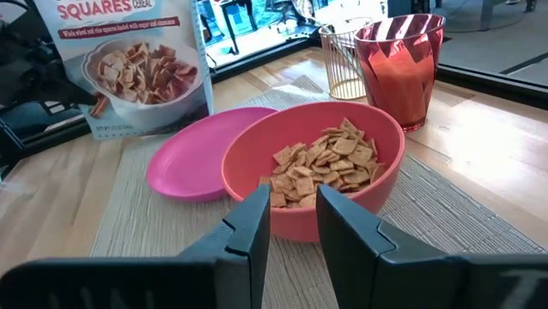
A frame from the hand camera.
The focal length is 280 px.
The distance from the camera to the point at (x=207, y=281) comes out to 33 mm.
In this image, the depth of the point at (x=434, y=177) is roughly 262 mm.
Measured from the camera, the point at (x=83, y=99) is 433 mm away.
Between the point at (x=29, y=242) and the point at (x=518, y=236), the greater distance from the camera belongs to the point at (x=29, y=242).
